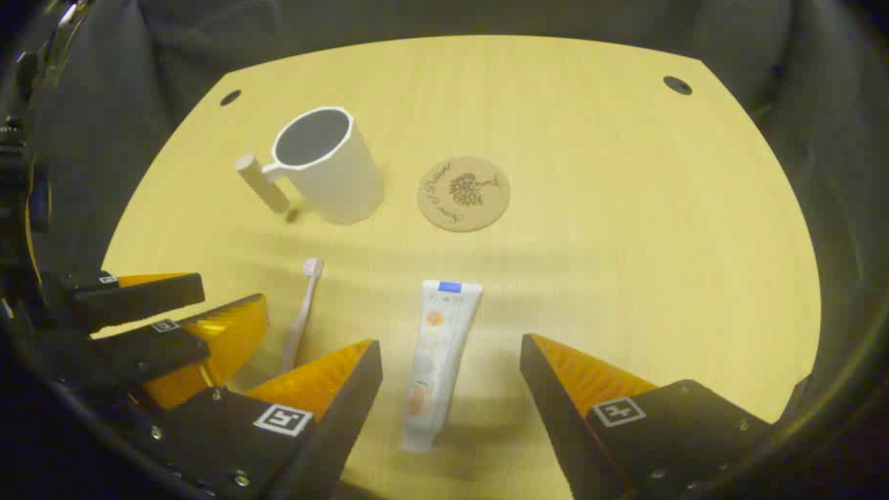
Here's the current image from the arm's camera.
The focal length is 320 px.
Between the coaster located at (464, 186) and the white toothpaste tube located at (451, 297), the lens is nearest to the white toothpaste tube.
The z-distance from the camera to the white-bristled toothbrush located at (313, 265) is two hundred forty-two millimetres.
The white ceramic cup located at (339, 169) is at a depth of two hundred eleven millimetres.
